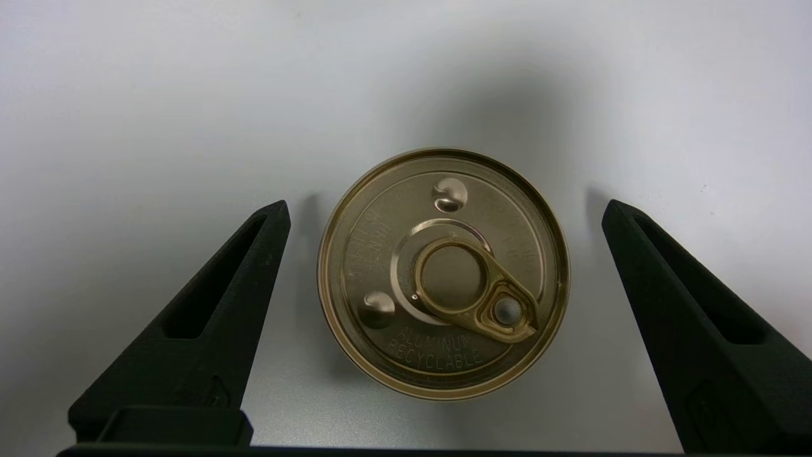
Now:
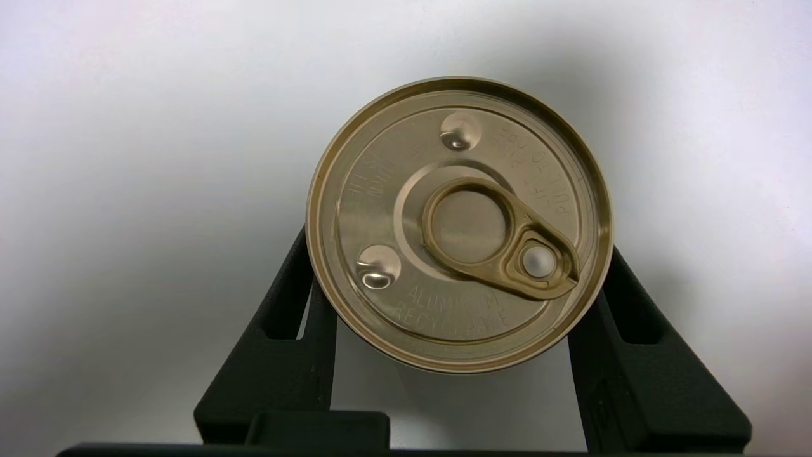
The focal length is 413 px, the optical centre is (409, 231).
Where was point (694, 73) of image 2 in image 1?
[668, 119]
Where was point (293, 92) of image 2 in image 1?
[317, 120]
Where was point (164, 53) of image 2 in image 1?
[195, 79]
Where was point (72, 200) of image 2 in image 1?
[102, 213]
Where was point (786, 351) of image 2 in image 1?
hidden
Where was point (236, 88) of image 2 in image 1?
[264, 114]
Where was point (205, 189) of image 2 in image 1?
[232, 207]
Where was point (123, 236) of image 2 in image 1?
[152, 248]
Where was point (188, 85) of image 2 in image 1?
[218, 109]
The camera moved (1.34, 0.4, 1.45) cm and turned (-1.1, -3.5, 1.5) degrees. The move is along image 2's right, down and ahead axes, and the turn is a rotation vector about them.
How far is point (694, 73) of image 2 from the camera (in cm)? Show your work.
In image 1: (668, 119)
Lens distortion: small
Without the rotation = (668, 119) rotated by (1.1, 3.5, -1.5) degrees = (703, 98)
Shift in y = 98 − 73 = 25 px
Pixels from centre = 98 − 231 = -133 px
Depth = (focal length × move down − pixels from centre × move ahead) / shift = (413 × 0.4 − (-133) × 1.45) / 25 = (165.2 − (-192.85)) / 25 = 358.05 / 25 = 14.3 cm
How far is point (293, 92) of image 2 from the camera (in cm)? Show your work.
In image 1: (317, 120)
Lens distortion: small
Without the rotation = (317, 120) rotated by (1.1, 3.5, -1.5) degrees = (340, 115)
Shift in x = 340 − 293 = 47 px
Pixels from centre = 340 − 409 = -69 px
Depth = (focal length × move right − pixels from centre × move ahead) / shift = (413 × 1.34 − (-69) × 1.45) / 47 = (553.42 − (-100.05)) / 47 = 653.47 / 47 = 13.9 cm
